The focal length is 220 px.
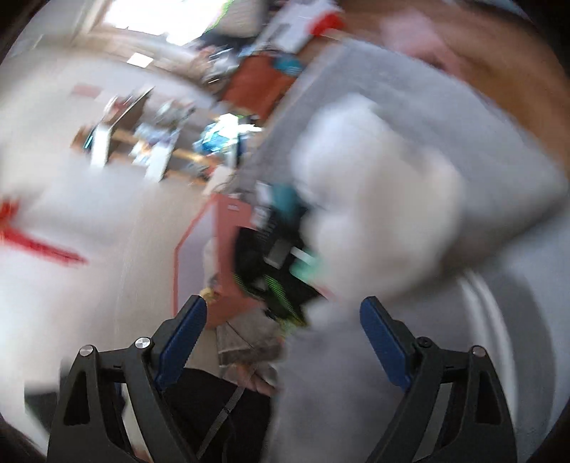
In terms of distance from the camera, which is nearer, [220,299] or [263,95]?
[220,299]

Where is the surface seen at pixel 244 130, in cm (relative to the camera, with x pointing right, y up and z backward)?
(-19.1, 55.3, -104.5)

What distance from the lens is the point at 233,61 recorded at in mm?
961

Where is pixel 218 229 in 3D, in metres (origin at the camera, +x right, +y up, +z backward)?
(-0.137, 0.015, -0.465)

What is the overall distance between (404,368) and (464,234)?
0.581ft

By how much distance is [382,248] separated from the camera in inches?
6.44

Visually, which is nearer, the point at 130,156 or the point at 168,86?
the point at 130,156

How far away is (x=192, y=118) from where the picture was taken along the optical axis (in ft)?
3.313

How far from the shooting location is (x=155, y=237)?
2.240ft

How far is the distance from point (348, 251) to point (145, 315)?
2.098ft

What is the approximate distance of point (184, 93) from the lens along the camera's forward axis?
3.569 feet

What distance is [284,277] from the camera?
1.213 feet

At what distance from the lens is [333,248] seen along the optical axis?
0.196 metres

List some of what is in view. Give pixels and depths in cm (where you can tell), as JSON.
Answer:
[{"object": "grey bed", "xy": [481, 142]}, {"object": "blurred white plush toys", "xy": [377, 220], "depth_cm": 16.1}]

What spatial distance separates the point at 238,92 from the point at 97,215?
1065 mm

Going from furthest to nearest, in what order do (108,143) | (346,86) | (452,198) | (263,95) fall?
(263,95) > (108,143) > (346,86) > (452,198)

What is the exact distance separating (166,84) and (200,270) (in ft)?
4.037

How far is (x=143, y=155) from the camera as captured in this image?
0.669 m
